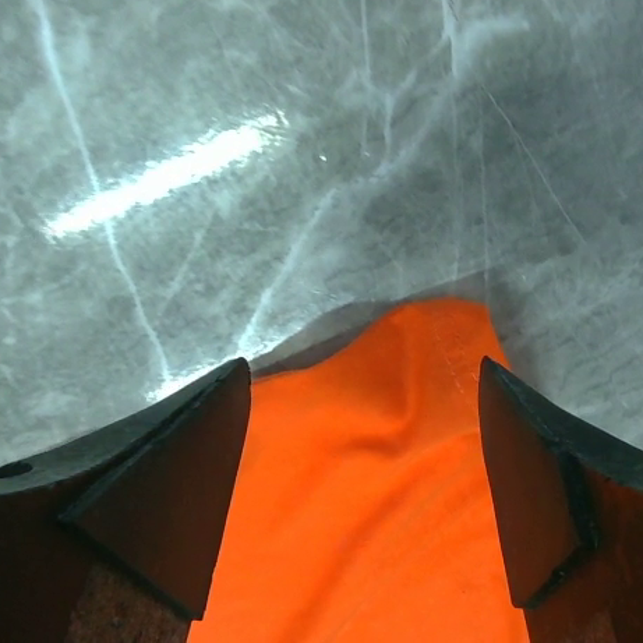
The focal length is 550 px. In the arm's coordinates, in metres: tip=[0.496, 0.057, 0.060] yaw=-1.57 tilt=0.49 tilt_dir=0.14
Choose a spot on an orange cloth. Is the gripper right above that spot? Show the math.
Orange cloth: pixel (361, 532)
Where the gripper would land: (375, 312)
Gap right in the picture ≈ -0.006 m
Gap up in the picture ≈ -0.097 m
Picture right, in the arm's axes = (cos(yaw), sin(yaw)) = (cos(-1.57), sin(-1.57)) = (0.001, -1.000)
Picture up, in the arm's axes = (-sin(yaw), cos(yaw)) = (1.000, 0.001)
Move = gap right × picture right + gap up × picture up = -0.006 × (0.001, -1.000) + (-0.097) × (1.000, 0.001) = (-0.097, 0.006) m
New position = tip + move = (0.496, 0.057) + (-0.097, 0.006) = (0.399, 0.063) m
Length of the move = √((-0.097)² + 0.006²) = 0.097 m
Lined up (within 0.02 m)? 0.097 ≥ 0.02, so no
